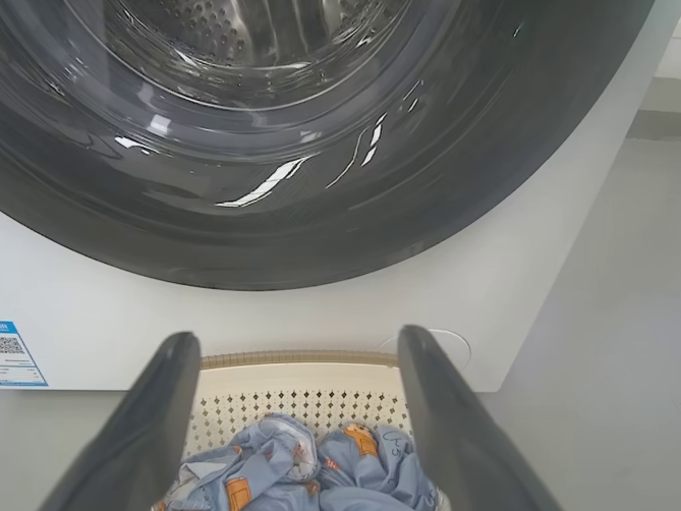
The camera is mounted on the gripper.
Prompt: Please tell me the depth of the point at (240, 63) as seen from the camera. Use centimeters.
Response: Its depth is about 36.2 cm.

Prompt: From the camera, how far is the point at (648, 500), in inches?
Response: Depth: 20.0 in.

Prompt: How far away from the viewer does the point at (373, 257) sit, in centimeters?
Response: Somewhere near 36.9 cm.

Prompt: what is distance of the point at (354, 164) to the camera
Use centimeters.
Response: Estimated at 34.3 cm.

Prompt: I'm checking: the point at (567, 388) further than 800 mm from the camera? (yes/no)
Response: No.

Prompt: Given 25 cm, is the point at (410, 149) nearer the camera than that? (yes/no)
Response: No.

